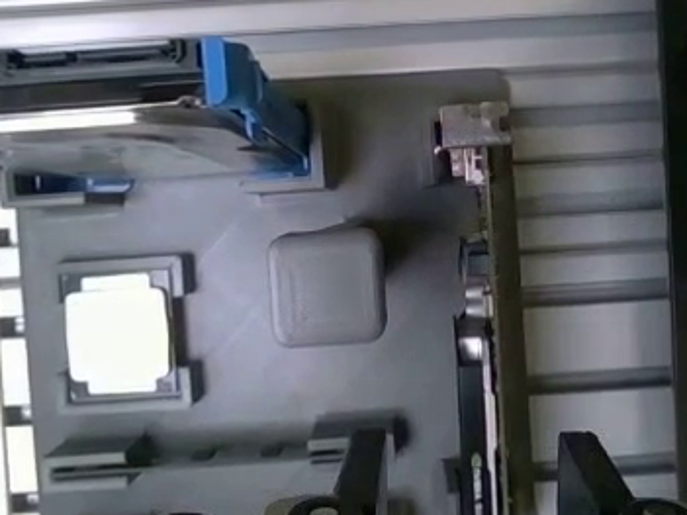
Query: Can you tell if the gpu at (484, 327) is more than 15 centimetres away from the camera? (Y/N)
Result: Y
Query: Which is the far one, pixel (382, 390) or pixel (288, 247)? Reply in plain English.
Result: Pixel (382, 390) is deeper.
Query: distance from camera to pixel (104, 514)? Reply in plain English.
Result: It's 35.4 centimetres away.
Query: how far pixel (321, 71) from the gpu at (484, 327)
Reply in plain English.
Result: ~14.2 centimetres
